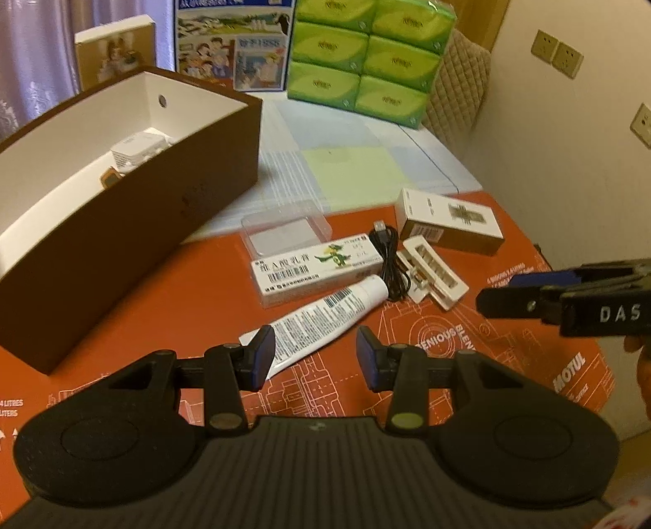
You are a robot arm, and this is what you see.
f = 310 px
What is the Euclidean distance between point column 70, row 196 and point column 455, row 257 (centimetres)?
51.9

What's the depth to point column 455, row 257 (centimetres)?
36.4

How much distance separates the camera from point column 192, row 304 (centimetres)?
27.1

